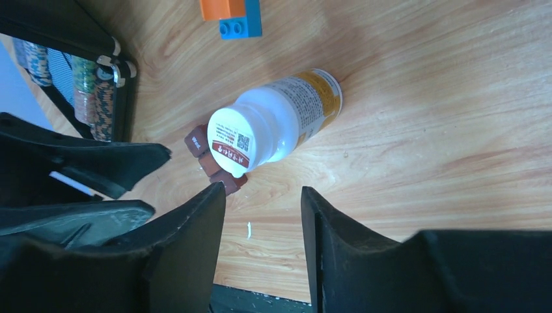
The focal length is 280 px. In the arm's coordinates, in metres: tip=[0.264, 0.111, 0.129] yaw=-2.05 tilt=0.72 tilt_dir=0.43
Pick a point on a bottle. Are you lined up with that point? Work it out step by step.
Bottle: at (284, 110)
Spot straight below the gripper: (346, 125)
Error right in the picture ≈ -0.010 m
Error up in the picture ≈ 0.032 m
Picture right, in the arm's axes = (cos(yaw), sin(yaw)) = (cos(-2.05), sin(-2.05)) = (-0.461, -0.887)
Picture up, in the arm's axes = (-sin(yaw), cos(yaw)) = (0.887, -0.461)
Move = error right * picture right + error up * picture up = -0.010 * (-0.461, -0.887) + 0.032 * (0.887, -0.461) = (0.033, -0.006) m
Target = tip + move = (0.264, 0.111) + (0.033, -0.006) = (0.297, 0.105) m
Distance to move = sqrt(0.033^2 + (-0.006)^2) = 0.034 m
Lined up (within 0.02 m)? 0.034 >= 0.02, so no
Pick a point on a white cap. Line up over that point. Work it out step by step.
White cap: at (240, 137)
Spot straight below the gripper: (346, 125)
Error right in the picture ≈ -0.020 m
Error up in the picture ≈ 0.023 m (measured parallel to the ground, though from here the point appears below the landing spot)
Picture right, in the arm's axes = (cos(yaw), sin(yaw)) = (cos(-2.05), sin(-2.05)) = (-0.461, -0.887)
Picture up, in the arm's axes = (-sin(yaw), cos(yaw)) = (0.887, -0.461)
Move = error right * picture right + error up * picture up = -0.020 * (-0.461, -0.887) + 0.023 * (0.887, -0.461) = (0.030, 0.007) m
Target = tip + move = (0.264, 0.111) + (0.030, 0.007) = (0.294, 0.118) m
Distance to move = sqrt(0.030^2 + 0.007^2) = 0.031 m
Lined up to begin with (within 0.02 m)? 0.031 >= 0.02, so no
